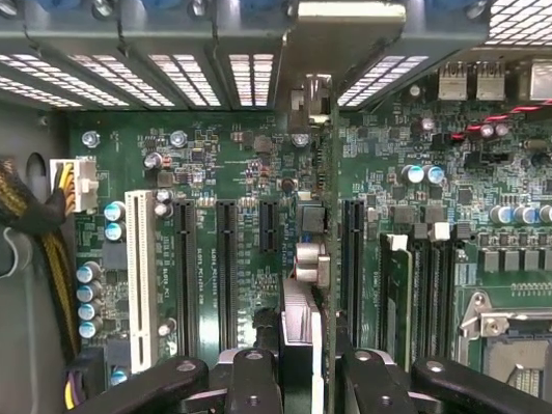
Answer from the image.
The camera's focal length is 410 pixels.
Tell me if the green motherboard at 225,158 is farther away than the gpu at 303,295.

Yes

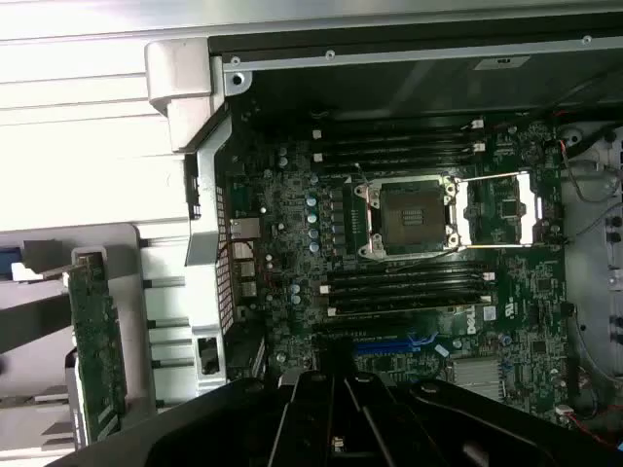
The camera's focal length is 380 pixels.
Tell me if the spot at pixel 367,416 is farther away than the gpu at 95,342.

No

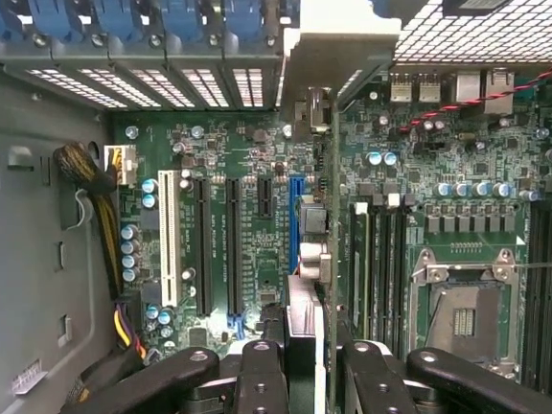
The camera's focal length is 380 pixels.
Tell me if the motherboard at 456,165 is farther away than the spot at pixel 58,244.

Yes

